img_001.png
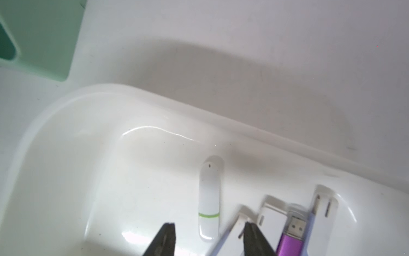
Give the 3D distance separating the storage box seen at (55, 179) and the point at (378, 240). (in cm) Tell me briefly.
roughly 25cm
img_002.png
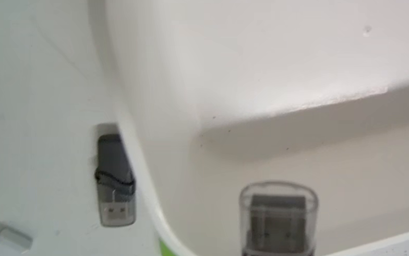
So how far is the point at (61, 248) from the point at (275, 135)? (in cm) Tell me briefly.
Best guess: 14cm.
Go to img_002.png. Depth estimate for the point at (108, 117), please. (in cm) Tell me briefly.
Maybe 21cm.
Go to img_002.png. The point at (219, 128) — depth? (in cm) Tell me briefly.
21cm or so.
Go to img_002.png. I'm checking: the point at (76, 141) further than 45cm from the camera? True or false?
false
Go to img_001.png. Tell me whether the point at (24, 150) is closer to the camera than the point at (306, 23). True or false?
true
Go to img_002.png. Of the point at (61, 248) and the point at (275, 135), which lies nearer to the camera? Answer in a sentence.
The point at (275, 135) is closest.
